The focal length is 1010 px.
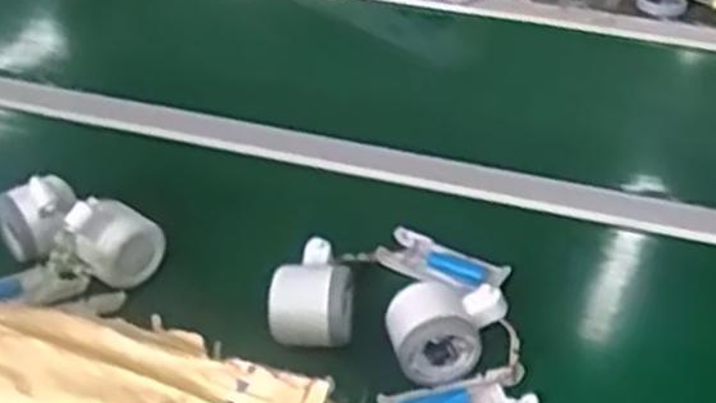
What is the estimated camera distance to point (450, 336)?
713mm

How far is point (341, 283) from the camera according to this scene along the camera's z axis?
0.75 m

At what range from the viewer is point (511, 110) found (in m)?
1.35

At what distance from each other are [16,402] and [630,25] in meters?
0.89

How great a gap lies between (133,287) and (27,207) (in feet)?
0.34

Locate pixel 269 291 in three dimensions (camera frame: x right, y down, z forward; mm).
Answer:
(-63, 65, 747)

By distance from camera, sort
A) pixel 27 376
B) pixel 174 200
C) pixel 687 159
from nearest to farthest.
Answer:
pixel 27 376
pixel 174 200
pixel 687 159

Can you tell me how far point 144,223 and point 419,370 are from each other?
27.6 centimetres

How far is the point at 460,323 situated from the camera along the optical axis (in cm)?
71.7

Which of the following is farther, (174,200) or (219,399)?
(174,200)

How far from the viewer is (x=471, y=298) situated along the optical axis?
726 millimetres

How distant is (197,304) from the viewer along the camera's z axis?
0.82m

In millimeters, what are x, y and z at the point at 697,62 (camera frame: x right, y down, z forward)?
(413, -170, 1200)

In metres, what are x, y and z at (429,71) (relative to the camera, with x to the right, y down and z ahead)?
(0.096, -0.173, 1.352)

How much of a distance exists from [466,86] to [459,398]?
27.61 inches

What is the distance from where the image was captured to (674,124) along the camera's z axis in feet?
4.19

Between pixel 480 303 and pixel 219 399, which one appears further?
pixel 480 303

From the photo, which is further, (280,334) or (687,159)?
(687,159)

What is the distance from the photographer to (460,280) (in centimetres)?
82.4

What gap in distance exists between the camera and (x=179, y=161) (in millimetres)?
903

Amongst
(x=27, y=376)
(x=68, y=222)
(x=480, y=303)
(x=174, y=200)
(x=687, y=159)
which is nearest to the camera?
(x=27, y=376)

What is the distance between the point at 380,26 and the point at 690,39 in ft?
1.36

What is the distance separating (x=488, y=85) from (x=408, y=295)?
25.83 inches
